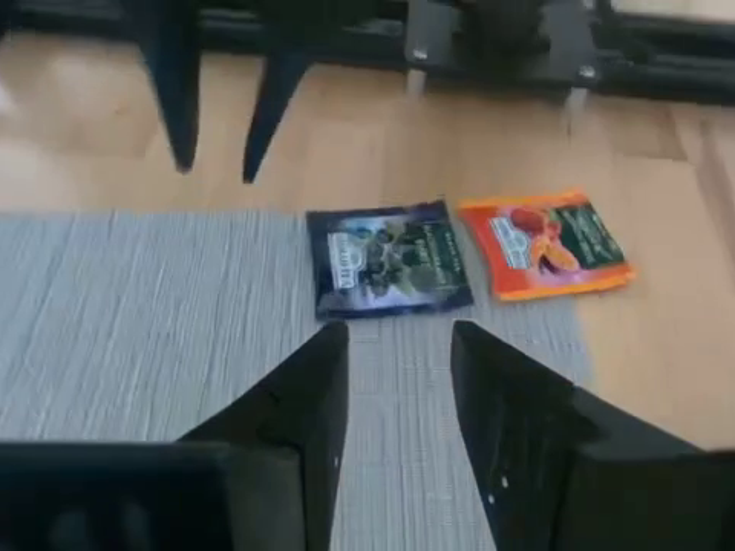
Q1. Find the distance between point (42,40) and the camera. Report lengths in millimetres. Answer in JSON.
A1. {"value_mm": 334}

Q2. I'd like the distance from the camera to point (545,61). Report lengths in millimetres. Answer in JSON.
A2. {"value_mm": 320}

Q3. Need depth of point (123,271) from the camera. Report lengths in millimetres. Answer in JSON.
A3. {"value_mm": 239}

Q4. Depth reading at point (311,45)? Report lengths in millimetres. Answer in JSON.
A4. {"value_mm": 161}

Q5. Where along the depth axis is point (699,172), counting from the camera? Report lengths in millimetres. Answer in JSON.
A5. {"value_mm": 309}

Q6. Depth reading at point (718,159)? Report lengths in millimetres. Answer in JSON.
A6. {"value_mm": 317}

Q7. What's the depth of point (6,394) in this frame? Report lengths in millimetres. Answer in JSON.
A7. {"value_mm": 203}

Q8. I'd like to know the distance between point (123,271) and point (545,61). Report lengths in millimetres. Answer in JSON.
A8. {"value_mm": 282}

